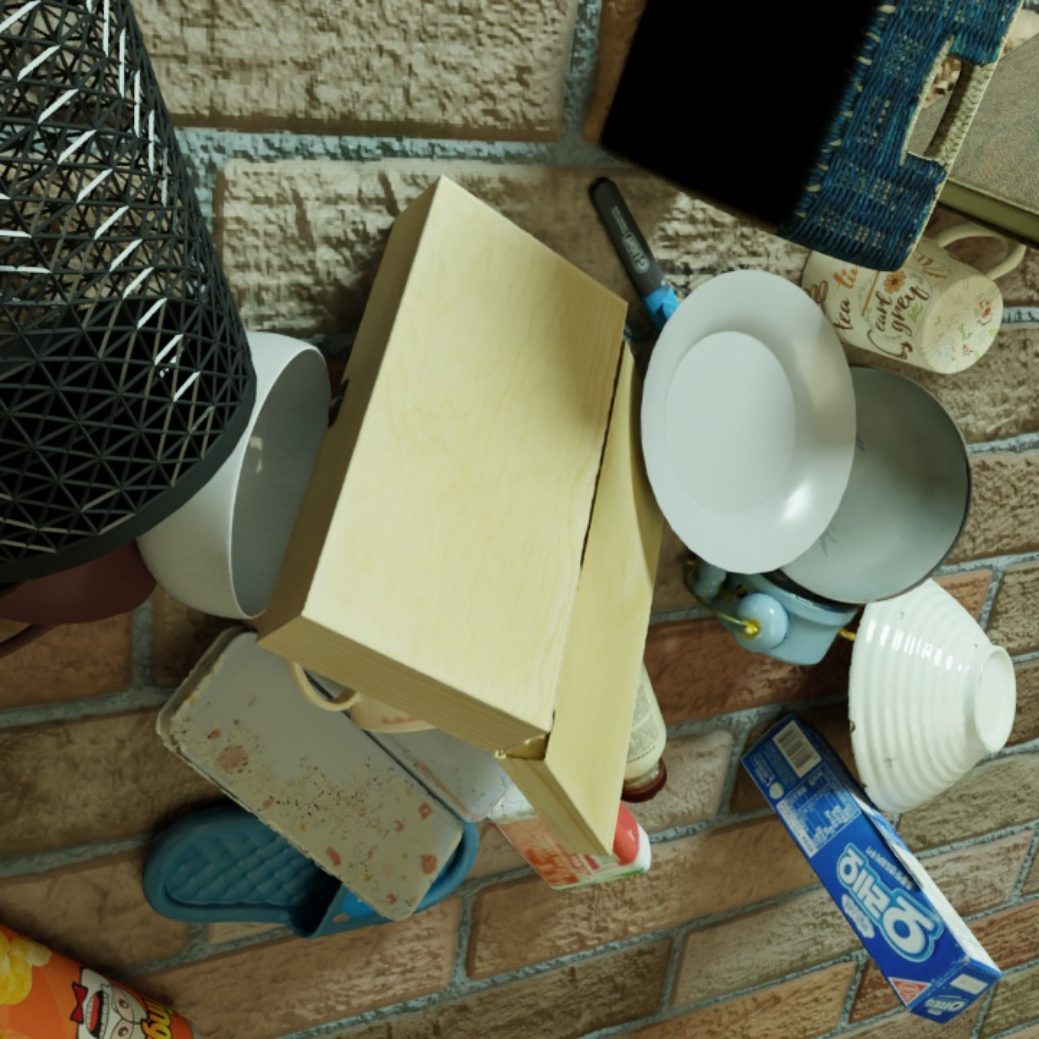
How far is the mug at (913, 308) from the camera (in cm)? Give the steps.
Endpoints: (806, 262), (1021, 262)
Actual size ≈ 12.8 cm
Apparent size = 1021 − 806 = 215 px
Focal length ≈ 1320 px
Distance from the camera = focal length × actual size / apparent size = 1320 × 12.8 / 215 = 78.6 cm
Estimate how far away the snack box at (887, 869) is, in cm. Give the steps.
Endpoints: (765, 732), (969, 1006)
Actual size ≈ 23.6 cm
Apparent size = √((969 − 765)² + (1006 − 732)²) = 342 px
Distance from the camera = focal length × actual size / apparent size = 1320 × 23.6 / 342 = 91.1 cm
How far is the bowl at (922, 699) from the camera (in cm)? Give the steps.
Endpoints: (928, 579), (928, 801)
Actual size ≈ 15.7 cm
Apparent size = 801 − 579 = 222 px
Distance from the camera = focal length × actual size / apparent size = 1320 × 15.7 / 222 = 93.4 cm
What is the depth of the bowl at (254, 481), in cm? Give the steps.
Endpoints: (285, 335), (193, 609)
Actual size ≈ 13.7 cm
Apparent size = √((285 − 193)² + (609 − 335)²) = 289 px
Distance from the camera = focal length × actual size / apparent size = 1320 × 13.7 / 289 = 62.6 cm
